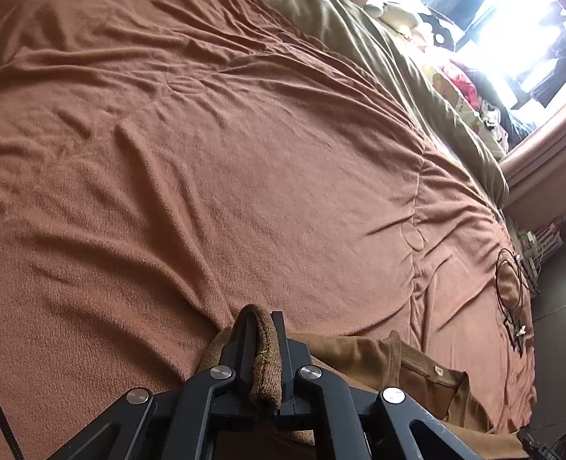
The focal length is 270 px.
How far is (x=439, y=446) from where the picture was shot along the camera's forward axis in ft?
0.139

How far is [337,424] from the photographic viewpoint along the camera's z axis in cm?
5.1

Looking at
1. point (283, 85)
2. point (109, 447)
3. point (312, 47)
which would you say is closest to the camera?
point (109, 447)

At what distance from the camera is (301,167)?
12.71 inches

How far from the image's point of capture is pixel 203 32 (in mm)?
360

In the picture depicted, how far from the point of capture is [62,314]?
12.2cm

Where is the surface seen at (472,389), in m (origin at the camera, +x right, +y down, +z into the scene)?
(0.312, 0.243, 0.293)

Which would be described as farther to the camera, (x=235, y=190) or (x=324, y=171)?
(x=324, y=171)

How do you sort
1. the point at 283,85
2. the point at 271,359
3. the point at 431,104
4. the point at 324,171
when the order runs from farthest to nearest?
the point at 431,104
the point at 283,85
the point at 324,171
the point at 271,359

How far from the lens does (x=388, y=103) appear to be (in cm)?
55.6

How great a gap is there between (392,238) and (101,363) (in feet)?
1.144

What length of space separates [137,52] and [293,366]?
407 millimetres

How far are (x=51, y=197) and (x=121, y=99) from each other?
0.490 feet

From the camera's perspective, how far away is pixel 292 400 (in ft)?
0.221

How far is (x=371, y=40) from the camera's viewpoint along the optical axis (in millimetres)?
640

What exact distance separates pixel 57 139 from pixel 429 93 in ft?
3.336

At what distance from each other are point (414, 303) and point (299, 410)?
0.945 feet

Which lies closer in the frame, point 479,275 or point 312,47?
point 479,275

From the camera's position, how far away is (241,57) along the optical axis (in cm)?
37.9

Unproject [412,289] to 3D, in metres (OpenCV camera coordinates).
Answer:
(0.166, 0.073, 0.310)

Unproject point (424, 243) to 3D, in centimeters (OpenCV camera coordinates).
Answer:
(22.7, 1.8, 38.7)

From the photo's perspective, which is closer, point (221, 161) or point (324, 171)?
point (221, 161)

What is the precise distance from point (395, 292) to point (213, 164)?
0.245 metres
